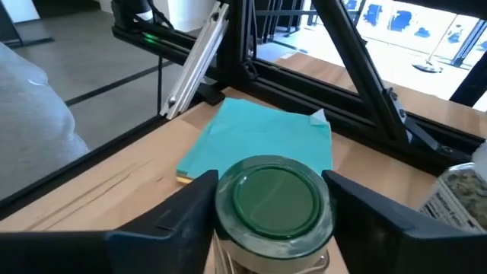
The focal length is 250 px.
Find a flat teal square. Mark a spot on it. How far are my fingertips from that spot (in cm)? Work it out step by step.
Where the fingertips would meet: at (271, 179), depth ≈ 10.9 cm
Flat teal square: at (259, 141), depth ≈ 24.6 cm
Forward = object depth - fingertip depth = 24.6 - 10.9 = 13.7 cm
Right of the fingertips ≈ 0.0 cm
Down from the fingertips ≈ -1.4 cm
Straight-line distance = √(forward² + right² + down²) = √(13.7² + 0.0² + (-1.4)²) = 13.8 cm
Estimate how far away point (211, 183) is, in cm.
9.1
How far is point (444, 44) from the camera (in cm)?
252.1
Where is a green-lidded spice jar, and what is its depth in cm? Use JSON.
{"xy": [274, 202], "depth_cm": 8.5}
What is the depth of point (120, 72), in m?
1.73
